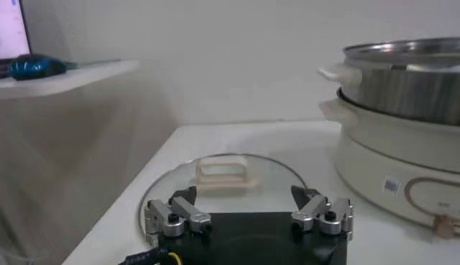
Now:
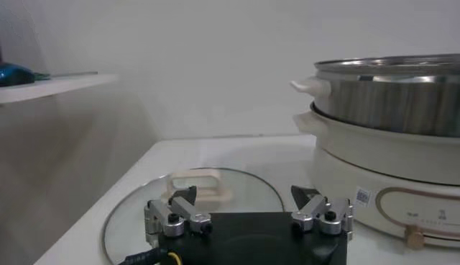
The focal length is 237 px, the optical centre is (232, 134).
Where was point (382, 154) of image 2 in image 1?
[413, 144]
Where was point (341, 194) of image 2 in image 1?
[368, 184]
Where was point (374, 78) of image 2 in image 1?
[408, 67]
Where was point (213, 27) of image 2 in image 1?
[234, 10]
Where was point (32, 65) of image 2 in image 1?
[58, 54]
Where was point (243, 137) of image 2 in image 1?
[263, 122]
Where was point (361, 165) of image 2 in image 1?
[390, 155]
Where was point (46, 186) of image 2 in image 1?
[76, 169]
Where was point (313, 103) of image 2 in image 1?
[340, 90]
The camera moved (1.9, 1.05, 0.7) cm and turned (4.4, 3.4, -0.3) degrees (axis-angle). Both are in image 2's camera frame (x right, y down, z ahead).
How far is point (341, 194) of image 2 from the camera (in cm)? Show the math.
In image 1: (368, 184)
Lens distortion: small
With the camera's turn undone = (368, 184) rotated by (-4.4, -3.4, 0.3) degrees = (352, 202)
Parallax in x = 352 - 341 = 11 px
Pixels from centre = 352 - 232 = 120 px
Depth = (focal length * move right - pixels from centre * move ahead) / parallax = (237 * 1.9 - 120 * 0.7) / 11 = (450.3 - 84) / 11 = 366.3 / 11 = 33.3 cm
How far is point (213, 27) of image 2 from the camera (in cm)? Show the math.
In image 1: (234, 10)
Lens distortion: small
With the camera's turn undone = (234, 10) rotated by (-4.4, -3.4, 0.3) degrees = (221, 32)
Parallax in x = 221 - 213 = 8 px, too small to triangulate
Depth ≈ 63.3 cm
